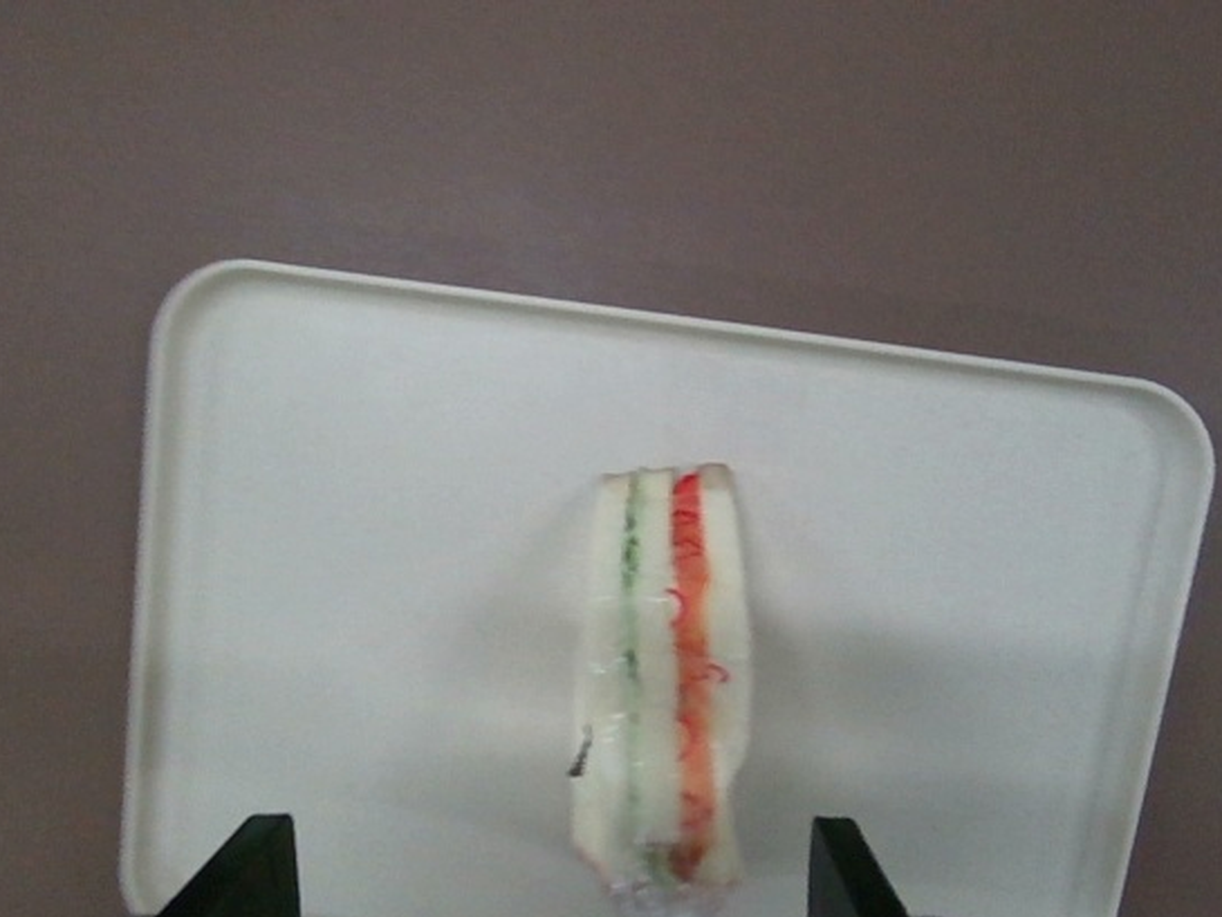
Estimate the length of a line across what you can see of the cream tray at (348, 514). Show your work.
Actual span ≈ 38.5 cm
Edges: (134, 597), (1156, 737)
Apparent span = √((1156 - 134)² + (737 - 597)²) = 1032 px
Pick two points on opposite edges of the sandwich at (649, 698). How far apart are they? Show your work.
Actual span ≈ 5.6 cm
Edges: (572, 694), (749, 704)
Apparent span = √((749 - 572)² + (704 - 694)²) = 177 px
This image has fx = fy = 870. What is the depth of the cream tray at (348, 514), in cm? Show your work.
Distance = focal length × actual span / apparent span = 870 × 38.5 / 1032 = 32.5 cm
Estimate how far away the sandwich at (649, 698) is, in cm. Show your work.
Distance = focal length × actual span / apparent span = 870 × 5.6 / 177 = 27.5 cm
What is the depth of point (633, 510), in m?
0.291
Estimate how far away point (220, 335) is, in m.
0.313
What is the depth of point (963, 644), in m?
0.320
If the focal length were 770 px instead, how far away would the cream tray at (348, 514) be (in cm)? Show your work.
Distance = focal length × actual span / apparent span = 770 × 38.5 / 1032 = 28.7 cm
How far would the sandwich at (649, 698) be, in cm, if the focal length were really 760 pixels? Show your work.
Distance = focal length × actual span / apparent span = 760 × 5.6 / 177 = 24.0 cm
